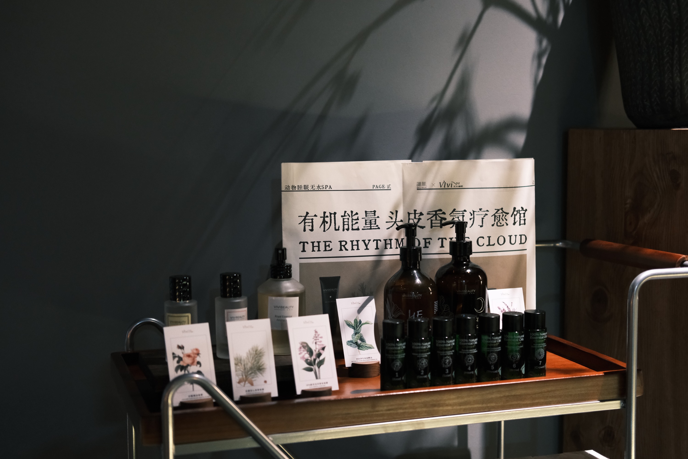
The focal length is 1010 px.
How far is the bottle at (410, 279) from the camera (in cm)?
142.0
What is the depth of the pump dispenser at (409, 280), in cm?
142.0
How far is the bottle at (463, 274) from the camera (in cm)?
145.1
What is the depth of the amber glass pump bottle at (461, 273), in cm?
145.1
